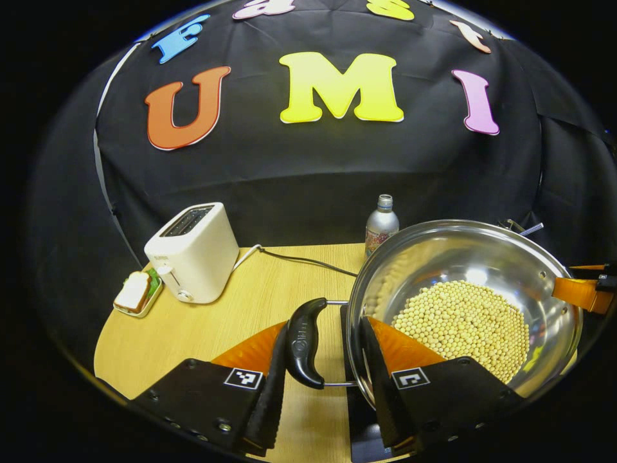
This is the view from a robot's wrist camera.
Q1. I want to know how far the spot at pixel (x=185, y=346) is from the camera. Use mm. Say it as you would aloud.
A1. two hundred sixty-three millimetres

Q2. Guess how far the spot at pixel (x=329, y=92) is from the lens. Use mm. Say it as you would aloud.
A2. four hundred forty millimetres

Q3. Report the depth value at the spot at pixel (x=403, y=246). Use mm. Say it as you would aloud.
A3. one hundred eighty-eight millimetres

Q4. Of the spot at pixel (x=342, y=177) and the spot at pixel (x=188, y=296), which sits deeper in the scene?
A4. the spot at pixel (x=342, y=177)

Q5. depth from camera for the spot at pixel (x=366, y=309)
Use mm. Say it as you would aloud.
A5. one hundred fifty-one millimetres

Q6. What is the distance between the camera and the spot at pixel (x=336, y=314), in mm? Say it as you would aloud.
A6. three hundred twenty millimetres

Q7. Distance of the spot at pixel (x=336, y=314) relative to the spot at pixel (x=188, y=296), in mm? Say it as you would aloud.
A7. two hundred eighty-six millimetres

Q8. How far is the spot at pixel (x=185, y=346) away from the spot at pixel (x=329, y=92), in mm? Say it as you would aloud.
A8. seven hundred thirty-nine millimetres

